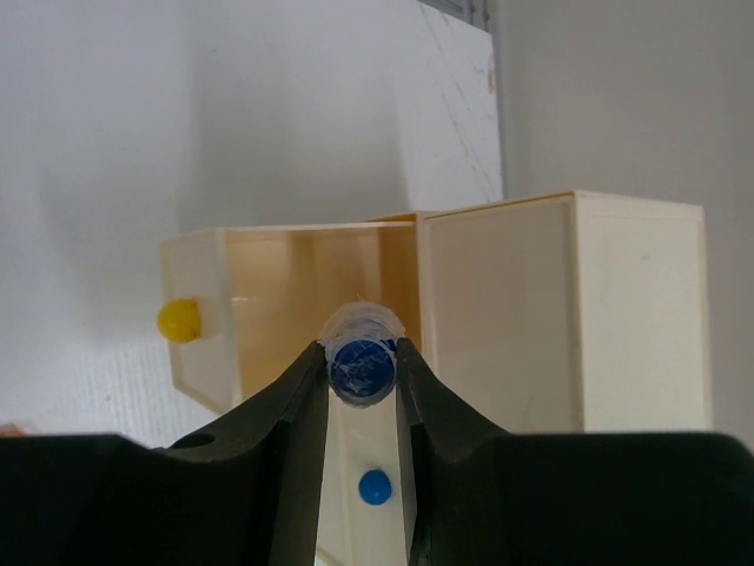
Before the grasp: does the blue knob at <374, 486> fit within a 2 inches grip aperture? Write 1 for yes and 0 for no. 1
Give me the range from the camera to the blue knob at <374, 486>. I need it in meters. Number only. 0.261
